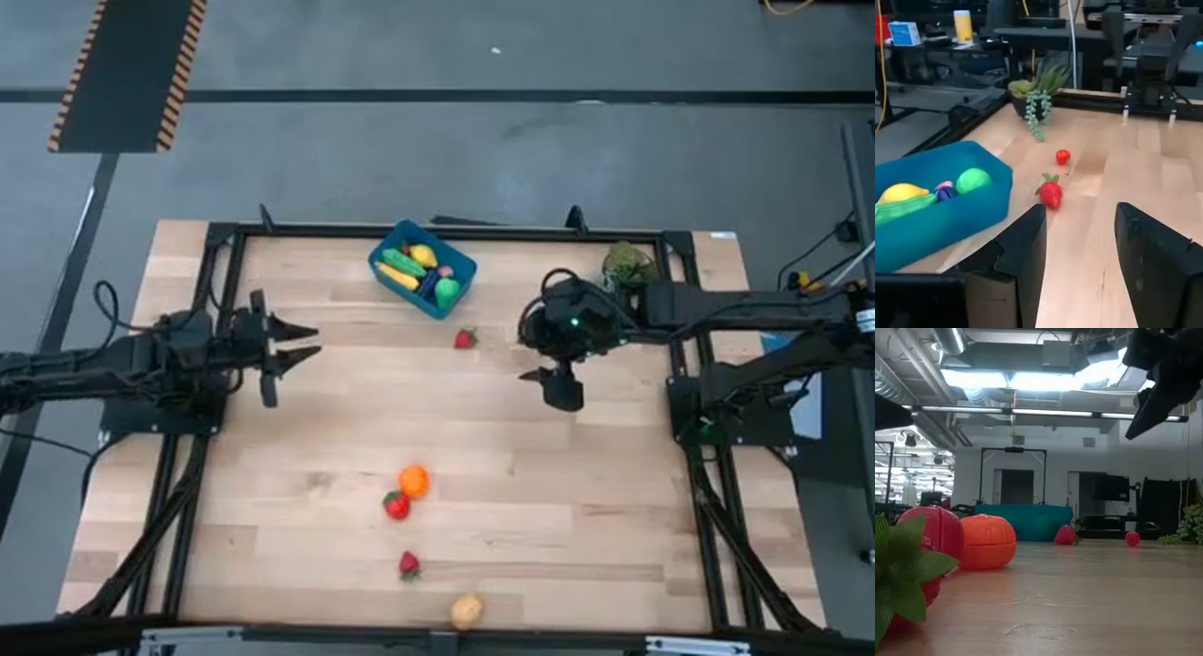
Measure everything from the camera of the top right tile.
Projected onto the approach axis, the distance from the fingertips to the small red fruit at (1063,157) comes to 14.6 in.
